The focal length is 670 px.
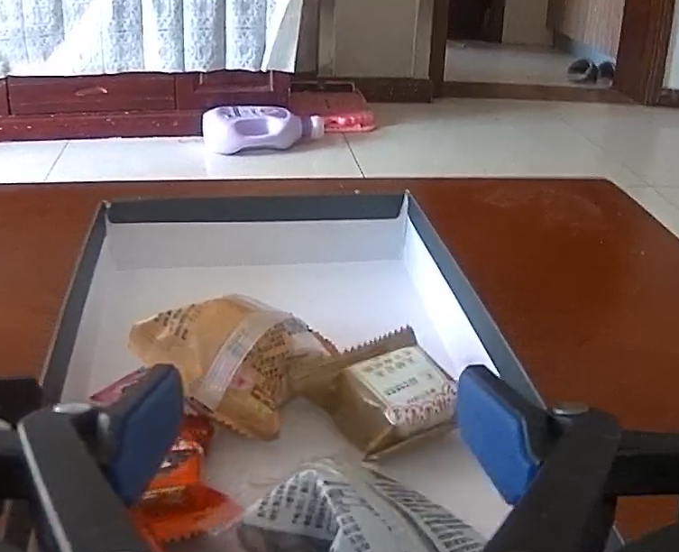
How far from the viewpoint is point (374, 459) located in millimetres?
247

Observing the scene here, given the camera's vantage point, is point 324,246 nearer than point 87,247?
No

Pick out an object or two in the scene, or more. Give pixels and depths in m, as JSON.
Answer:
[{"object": "lilac bottle", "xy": [255, 129], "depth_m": 1.770}, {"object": "TV cabinet", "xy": [102, 93], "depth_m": 1.812}]

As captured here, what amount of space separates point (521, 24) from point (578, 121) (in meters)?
1.57

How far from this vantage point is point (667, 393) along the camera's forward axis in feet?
0.96

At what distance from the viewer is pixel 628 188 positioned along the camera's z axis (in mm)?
1750

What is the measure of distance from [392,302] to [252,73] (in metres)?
1.62

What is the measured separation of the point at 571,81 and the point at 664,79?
1.433 ft

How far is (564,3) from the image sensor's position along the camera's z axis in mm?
3313

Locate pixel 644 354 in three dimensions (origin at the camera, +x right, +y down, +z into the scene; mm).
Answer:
(158, 43, 323)

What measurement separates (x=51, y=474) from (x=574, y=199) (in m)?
0.47

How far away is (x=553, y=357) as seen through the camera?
32.1 centimetres

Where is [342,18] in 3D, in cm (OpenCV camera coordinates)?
(1.2, -87.9, 217.9)

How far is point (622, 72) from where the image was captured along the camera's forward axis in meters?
2.67

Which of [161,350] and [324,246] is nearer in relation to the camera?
[161,350]

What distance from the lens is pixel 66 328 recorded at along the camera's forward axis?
266 mm

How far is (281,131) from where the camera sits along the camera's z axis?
70.57 inches

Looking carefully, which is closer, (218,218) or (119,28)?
(218,218)
